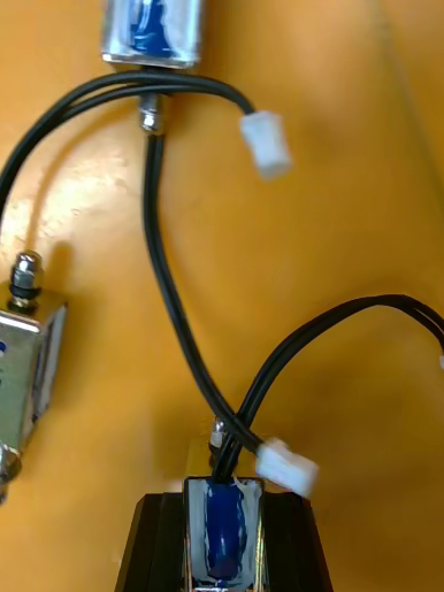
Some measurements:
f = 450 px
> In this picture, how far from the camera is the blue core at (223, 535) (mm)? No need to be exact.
92 mm
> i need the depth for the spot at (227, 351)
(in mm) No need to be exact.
102 mm
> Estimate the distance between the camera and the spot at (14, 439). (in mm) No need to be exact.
91 mm
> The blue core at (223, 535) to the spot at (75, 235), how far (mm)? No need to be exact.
69 mm
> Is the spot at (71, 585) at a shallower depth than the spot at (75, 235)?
Nope
